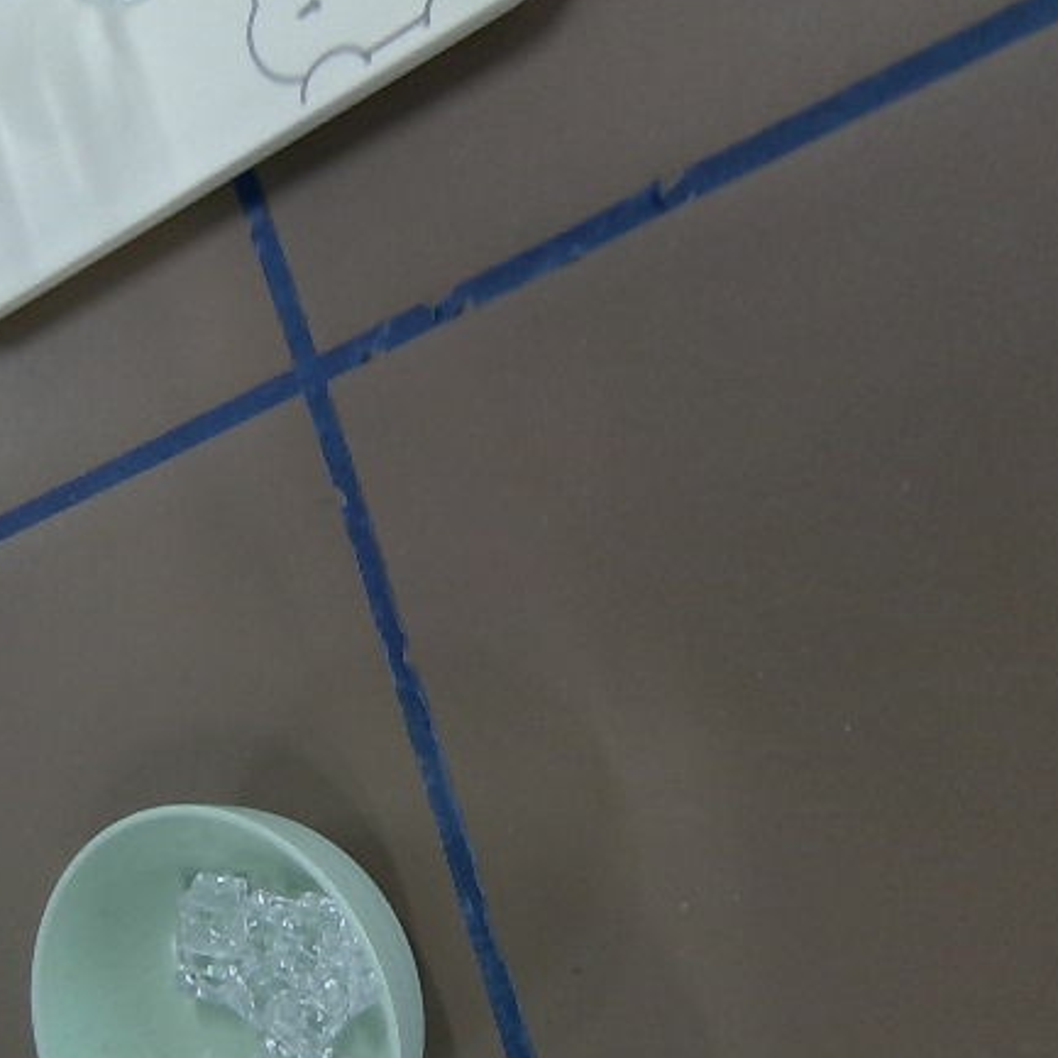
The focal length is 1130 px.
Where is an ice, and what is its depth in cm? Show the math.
Position in the image: (274, 959)
Opposite edges: (200, 875), (338, 1034)
Size in the image = √((338 - 200)² + (1034 - 875)²) = 211 px
Real size ≈ 7.0 cm
Depth = focal length · real size / size in the image = 1130 · 7.0 / 211 = 37.5 cm
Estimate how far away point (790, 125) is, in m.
0.32
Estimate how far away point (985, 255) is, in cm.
30.0
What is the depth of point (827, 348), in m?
0.32
